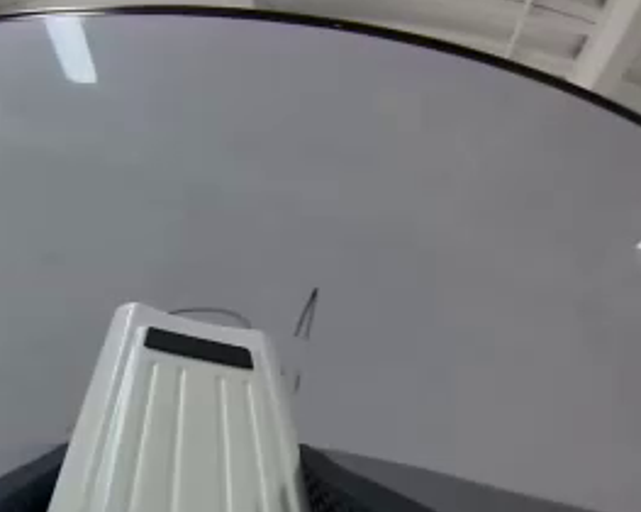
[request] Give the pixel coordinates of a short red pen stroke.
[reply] Can't see any short red pen stroke.
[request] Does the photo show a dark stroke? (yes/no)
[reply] Yes.
